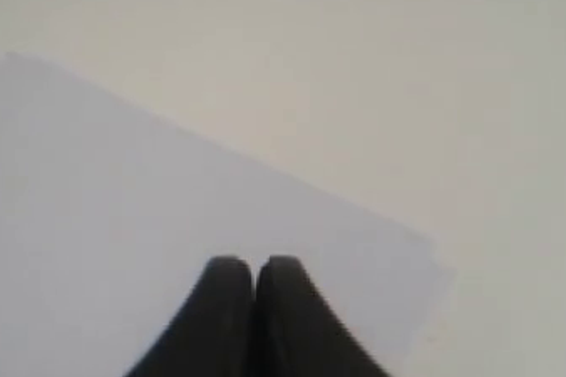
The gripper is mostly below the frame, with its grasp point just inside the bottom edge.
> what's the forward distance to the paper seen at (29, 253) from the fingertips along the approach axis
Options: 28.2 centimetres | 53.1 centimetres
28.2 centimetres
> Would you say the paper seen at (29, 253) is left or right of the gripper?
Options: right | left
left
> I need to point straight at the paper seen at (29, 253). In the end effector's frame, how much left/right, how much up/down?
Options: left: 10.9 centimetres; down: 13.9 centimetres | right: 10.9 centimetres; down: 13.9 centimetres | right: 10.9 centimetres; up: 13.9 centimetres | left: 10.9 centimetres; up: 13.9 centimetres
left: 10.9 centimetres; down: 13.9 centimetres
